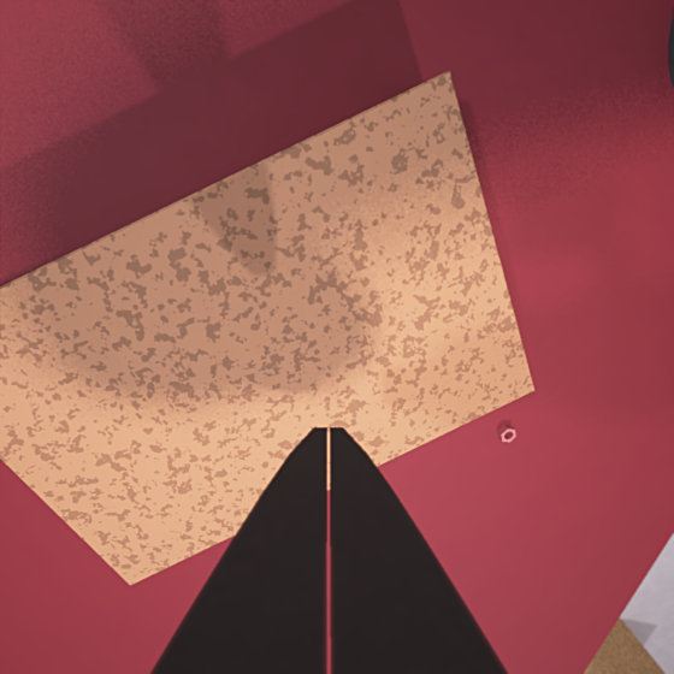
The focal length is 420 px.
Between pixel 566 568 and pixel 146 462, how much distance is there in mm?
340

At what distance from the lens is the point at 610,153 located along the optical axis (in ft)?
0.728

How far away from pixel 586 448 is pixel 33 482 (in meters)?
0.328

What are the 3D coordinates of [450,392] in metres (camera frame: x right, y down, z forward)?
(0.055, 0.027, 0.205)

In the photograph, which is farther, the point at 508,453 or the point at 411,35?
the point at 508,453

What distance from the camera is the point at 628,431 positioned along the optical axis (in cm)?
30.0

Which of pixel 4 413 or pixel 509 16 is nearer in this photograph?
pixel 4 413

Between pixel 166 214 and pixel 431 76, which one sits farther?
pixel 431 76

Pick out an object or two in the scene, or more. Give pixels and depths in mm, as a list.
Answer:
- nut (508, 435): 279 mm
- box (260, 332): 176 mm

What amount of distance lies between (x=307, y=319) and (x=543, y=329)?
157 millimetres

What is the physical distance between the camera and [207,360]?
0.177 meters

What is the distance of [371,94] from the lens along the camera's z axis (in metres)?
0.192

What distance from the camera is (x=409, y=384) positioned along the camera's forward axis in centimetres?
19.9

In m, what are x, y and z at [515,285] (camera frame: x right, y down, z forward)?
(0.101, -0.029, 0.241)

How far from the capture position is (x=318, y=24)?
17.8cm

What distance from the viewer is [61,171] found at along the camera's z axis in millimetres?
181

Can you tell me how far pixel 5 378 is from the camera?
16.5 cm

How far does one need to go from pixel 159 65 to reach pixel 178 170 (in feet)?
0.131
